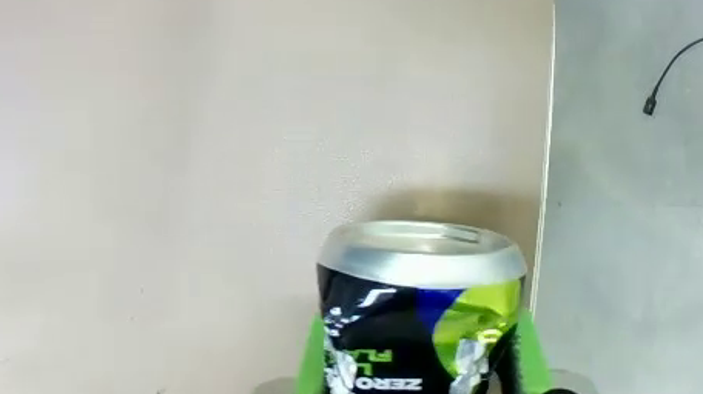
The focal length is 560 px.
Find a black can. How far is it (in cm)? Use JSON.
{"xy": [418, 268], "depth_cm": 10.9}
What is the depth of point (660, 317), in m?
1.006
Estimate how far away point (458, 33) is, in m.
0.155
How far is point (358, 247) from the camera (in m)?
0.113
